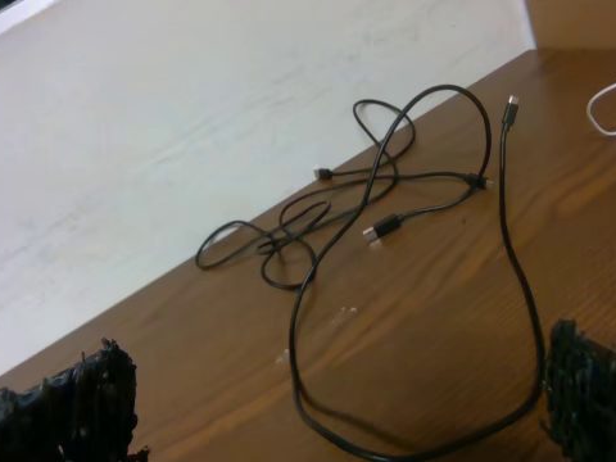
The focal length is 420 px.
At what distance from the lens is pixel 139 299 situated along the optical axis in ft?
1.979

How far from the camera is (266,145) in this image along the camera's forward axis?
0.601m

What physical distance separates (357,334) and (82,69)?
1.490 ft

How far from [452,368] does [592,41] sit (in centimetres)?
52.2

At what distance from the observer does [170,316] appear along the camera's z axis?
0.522 metres

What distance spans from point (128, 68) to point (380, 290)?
41.4cm

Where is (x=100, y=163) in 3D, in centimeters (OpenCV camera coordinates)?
(-27.0, -8.8, 55.5)

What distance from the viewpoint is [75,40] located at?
50.1 centimetres

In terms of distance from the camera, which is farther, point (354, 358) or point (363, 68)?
point (363, 68)

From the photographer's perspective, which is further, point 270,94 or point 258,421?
point 270,94

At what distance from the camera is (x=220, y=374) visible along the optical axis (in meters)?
0.387

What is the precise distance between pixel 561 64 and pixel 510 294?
1.382 ft

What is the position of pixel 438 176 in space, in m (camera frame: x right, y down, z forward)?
(0.152, -0.063, 0.476)

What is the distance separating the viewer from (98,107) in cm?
53.1

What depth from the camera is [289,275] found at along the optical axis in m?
0.465

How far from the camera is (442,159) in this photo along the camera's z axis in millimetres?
500

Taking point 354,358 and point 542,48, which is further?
point 542,48

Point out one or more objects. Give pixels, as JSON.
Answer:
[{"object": "thin black cables", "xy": [386, 226]}]
